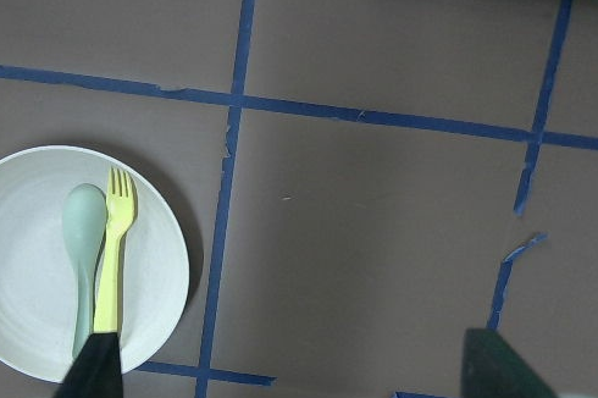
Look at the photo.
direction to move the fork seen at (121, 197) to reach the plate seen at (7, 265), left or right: left
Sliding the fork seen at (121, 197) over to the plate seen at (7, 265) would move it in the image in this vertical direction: down.
